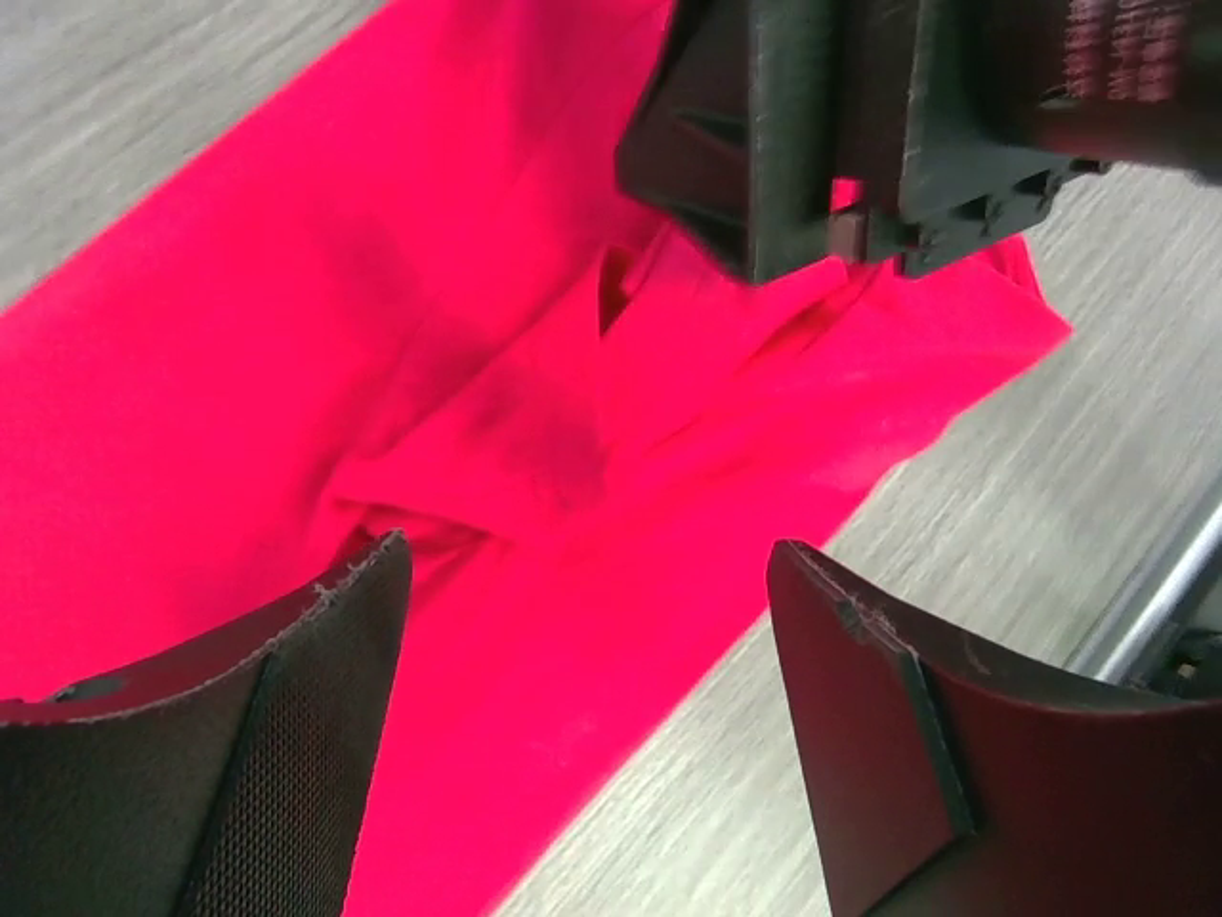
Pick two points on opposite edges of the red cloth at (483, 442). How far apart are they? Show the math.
Actual size ≈ 21.3 cm
Endpoints: (200, 158), (707, 667)
Size in pixels = √((707 − 200)² + (667 − 158)²) = 718 px
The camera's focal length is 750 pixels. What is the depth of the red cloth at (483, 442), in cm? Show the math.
Depth = focal length × actual size / size in pixels = 750 × 21.3 / 718 = 22.2 cm
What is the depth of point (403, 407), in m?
0.216
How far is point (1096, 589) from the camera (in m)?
0.313
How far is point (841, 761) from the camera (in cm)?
10.8
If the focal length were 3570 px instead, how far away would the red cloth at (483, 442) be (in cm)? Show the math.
Depth = focal length × actual size / size in pixels = 3570 × 21.3 / 718 = 105.9 cm
